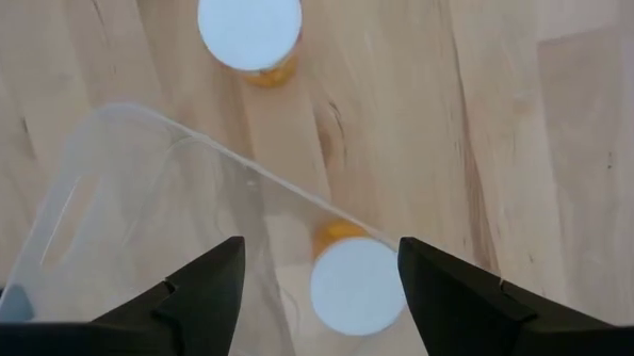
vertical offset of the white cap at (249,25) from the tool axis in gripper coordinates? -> Move 7.1 cm up.
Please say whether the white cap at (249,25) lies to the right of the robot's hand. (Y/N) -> N
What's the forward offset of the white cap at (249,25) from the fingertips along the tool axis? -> Something like 6.5 cm.
